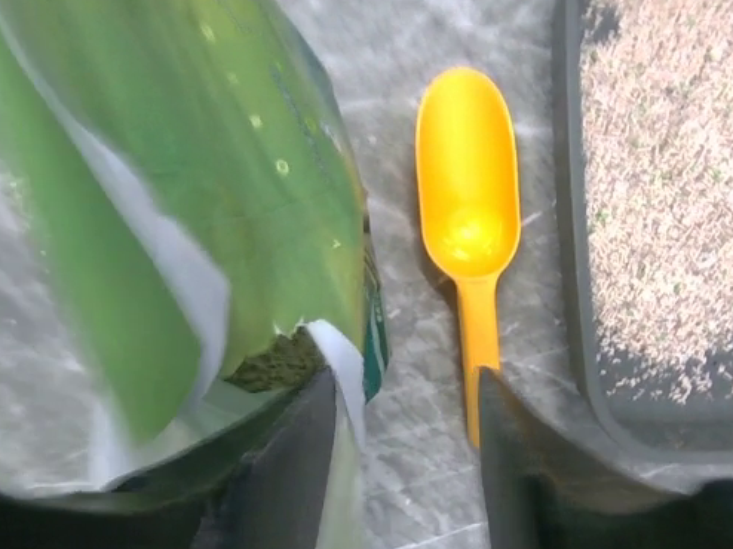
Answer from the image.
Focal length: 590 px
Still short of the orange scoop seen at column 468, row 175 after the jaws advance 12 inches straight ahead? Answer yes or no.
no
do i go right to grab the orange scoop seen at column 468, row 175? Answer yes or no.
yes
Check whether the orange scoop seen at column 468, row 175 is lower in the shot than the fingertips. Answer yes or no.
no
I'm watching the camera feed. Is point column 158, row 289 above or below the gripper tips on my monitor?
above
